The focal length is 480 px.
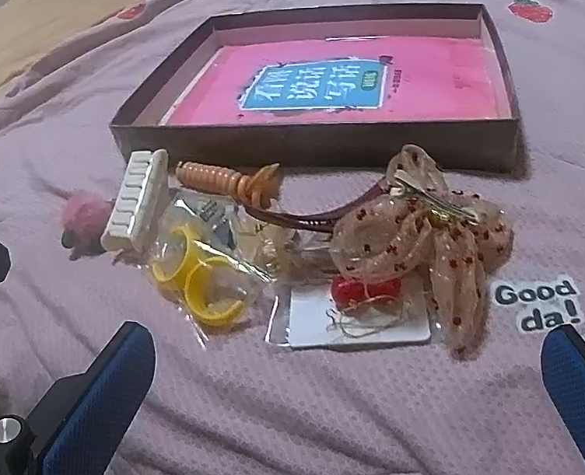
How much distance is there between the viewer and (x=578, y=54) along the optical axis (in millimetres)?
385

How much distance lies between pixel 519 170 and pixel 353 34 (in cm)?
26.7

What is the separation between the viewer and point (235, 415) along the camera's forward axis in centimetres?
22.1

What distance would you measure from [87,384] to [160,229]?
0.206 m

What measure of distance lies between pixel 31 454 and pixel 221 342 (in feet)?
0.586

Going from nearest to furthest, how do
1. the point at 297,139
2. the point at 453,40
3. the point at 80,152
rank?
the point at 297,139 → the point at 80,152 → the point at 453,40

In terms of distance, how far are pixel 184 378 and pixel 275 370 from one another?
4.8cm

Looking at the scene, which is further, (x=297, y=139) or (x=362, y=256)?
(x=297, y=139)

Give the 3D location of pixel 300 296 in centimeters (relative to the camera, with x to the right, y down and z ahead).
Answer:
(0.4, 3.2, 25.5)

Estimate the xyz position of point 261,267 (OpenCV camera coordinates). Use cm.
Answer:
(-1.7, 1.7, 26.9)

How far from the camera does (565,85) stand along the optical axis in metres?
0.349

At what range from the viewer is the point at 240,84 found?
1.452 ft

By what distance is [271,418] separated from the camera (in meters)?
0.217

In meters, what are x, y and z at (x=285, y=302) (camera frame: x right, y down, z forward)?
(-0.004, 0.035, 0.256)

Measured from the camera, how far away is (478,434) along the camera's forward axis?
7.50 inches

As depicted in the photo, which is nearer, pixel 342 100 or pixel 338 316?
pixel 338 316

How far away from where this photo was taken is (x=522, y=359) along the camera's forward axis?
207 millimetres

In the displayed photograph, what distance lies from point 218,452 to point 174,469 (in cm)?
2.8

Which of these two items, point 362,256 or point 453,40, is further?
point 453,40

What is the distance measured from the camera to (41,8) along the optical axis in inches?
39.40

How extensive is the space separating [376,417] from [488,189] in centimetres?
16.3

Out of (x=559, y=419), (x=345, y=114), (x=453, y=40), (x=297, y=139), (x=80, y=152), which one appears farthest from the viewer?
(x=453, y=40)

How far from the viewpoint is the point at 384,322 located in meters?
0.234
